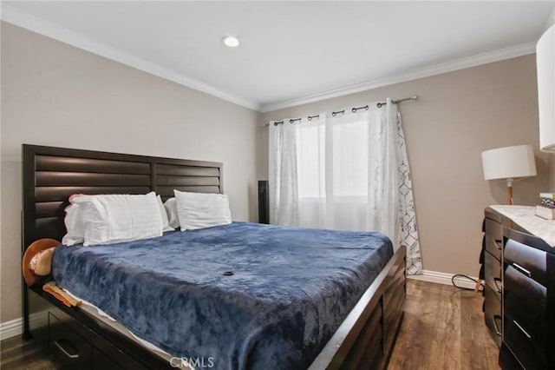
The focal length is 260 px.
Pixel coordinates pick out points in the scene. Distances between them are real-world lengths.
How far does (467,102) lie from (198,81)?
3252 millimetres

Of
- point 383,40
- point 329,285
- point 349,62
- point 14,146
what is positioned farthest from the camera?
point 349,62

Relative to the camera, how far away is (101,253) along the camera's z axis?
1.71 meters

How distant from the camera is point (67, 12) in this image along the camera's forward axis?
2068 mm

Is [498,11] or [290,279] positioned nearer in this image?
[290,279]

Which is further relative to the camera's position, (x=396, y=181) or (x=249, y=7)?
(x=396, y=181)

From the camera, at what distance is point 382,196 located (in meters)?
3.29

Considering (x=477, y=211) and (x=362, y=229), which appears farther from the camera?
(x=362, y=229)

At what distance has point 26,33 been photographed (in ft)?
6.90

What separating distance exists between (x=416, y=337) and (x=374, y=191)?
5.91 feet

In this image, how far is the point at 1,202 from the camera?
1984mm

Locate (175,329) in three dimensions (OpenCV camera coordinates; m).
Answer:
(-0.42, 0.59, 1.06)

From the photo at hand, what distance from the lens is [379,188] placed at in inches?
131

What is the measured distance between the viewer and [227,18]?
217 cm

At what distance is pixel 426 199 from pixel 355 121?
4.46 ft

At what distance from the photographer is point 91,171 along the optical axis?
2.37 m

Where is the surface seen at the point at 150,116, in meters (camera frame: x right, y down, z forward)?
(-1.45, -0.78, 2.95)

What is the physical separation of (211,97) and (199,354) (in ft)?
11.0

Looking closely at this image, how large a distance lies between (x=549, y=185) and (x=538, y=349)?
220 cm

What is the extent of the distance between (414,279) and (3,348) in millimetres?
3849

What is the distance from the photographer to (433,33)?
2408 millimetres

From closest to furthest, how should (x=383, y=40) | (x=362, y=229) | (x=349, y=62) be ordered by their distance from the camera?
(x=383, y=40) < (x=349, y=62) < (x=362, y=229)

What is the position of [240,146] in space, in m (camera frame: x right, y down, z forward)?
(-0.60, -0.63, 4.20)
